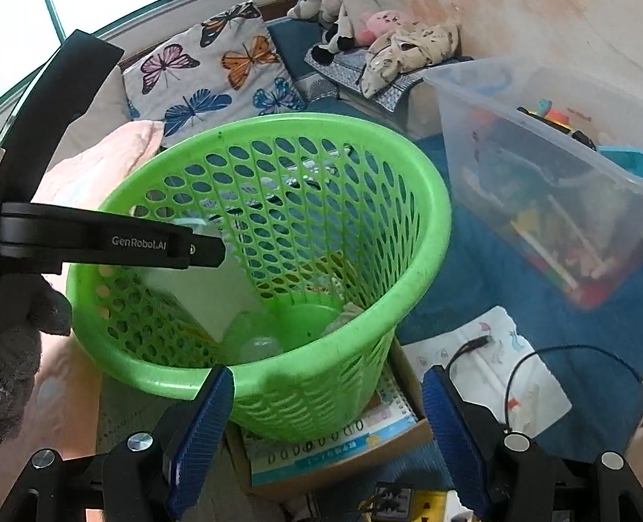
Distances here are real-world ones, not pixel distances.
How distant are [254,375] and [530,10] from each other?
84.8 centimetres

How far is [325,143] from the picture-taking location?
31.8 cm

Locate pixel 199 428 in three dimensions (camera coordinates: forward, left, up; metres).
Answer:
(0.081, 0.032, -0.043)

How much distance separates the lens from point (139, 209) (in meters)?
0.289

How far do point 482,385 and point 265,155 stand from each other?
36.9 centimetres

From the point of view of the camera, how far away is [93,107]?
98.7 cm

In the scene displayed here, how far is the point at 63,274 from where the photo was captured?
242 millimetres

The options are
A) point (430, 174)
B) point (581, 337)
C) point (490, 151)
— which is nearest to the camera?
point (430, 174)

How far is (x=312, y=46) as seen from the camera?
3.998 feet

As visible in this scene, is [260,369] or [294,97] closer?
[260,369]

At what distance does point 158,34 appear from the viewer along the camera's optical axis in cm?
151.7

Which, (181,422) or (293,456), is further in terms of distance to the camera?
(293,456)

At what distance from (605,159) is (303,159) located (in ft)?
1.076

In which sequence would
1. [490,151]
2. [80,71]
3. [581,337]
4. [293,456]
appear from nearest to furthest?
[80,71], [293,456], [581,337], [490,151]

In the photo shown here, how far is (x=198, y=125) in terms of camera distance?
1.106m

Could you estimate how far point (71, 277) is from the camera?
20.2 centimetres

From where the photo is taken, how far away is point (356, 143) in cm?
29.6

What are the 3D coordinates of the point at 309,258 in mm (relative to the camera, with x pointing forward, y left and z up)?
(419, 14, 3)

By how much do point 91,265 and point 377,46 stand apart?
38.27 inches

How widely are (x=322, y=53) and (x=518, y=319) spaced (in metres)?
1.137

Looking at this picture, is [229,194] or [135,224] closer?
[135,224]

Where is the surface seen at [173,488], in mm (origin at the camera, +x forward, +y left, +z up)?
(60, 33, -49)

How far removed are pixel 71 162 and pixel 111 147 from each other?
117mm
